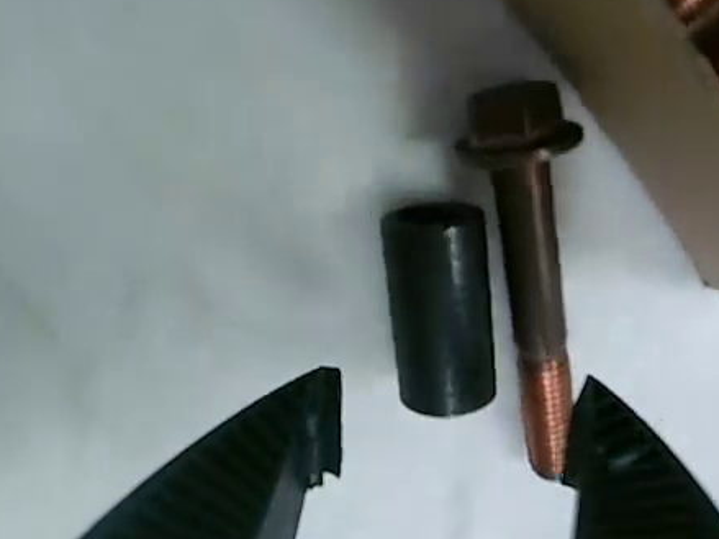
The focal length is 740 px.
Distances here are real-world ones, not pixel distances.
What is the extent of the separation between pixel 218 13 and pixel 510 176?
57 mm

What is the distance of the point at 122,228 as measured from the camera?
13.7 cm

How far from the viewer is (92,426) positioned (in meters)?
0.147

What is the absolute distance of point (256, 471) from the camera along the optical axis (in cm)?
10.7

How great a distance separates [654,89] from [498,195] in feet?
0.121

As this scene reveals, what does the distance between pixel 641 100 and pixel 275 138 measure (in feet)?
0.203

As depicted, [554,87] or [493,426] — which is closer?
[554,87]

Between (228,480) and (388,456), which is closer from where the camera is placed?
(228,480)

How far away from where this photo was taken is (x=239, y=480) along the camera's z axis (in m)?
0.105

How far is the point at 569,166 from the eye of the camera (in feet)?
0.446

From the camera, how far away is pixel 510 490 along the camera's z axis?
0.154 m

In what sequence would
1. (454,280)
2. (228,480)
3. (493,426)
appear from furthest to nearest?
(493,426), (454,280), (228,480)

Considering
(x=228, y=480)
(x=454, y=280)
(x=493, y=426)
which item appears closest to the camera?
(x=228, y=480)

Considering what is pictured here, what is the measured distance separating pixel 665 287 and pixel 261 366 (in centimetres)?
8.1

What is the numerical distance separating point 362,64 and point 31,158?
2.39 inches

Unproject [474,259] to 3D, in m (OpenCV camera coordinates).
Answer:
(0.020, -0.002, 0.126)

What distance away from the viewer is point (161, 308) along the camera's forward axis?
0.141 metres

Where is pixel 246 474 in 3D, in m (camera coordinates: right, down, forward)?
(-0.016, 0.030, 0.106)

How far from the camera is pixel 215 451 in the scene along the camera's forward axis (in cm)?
11.2

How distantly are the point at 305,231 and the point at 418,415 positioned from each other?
4.4cm

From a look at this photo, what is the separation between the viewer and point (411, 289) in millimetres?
129

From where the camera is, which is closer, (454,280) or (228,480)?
(228,480)

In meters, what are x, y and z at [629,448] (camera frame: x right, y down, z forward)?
(0.041, 0.027, 0.109)
